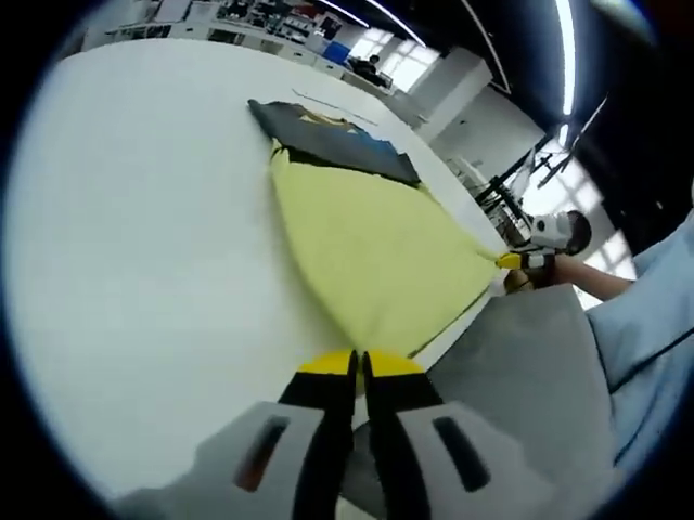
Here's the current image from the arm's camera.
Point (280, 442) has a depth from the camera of 4.4cm.
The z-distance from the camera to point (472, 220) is 59.8cm.
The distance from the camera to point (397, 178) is 38.6cm.
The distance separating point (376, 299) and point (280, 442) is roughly 14.8cm.
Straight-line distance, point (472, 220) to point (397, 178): 33.9cm.
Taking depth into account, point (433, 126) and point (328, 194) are 452.4cm apart.
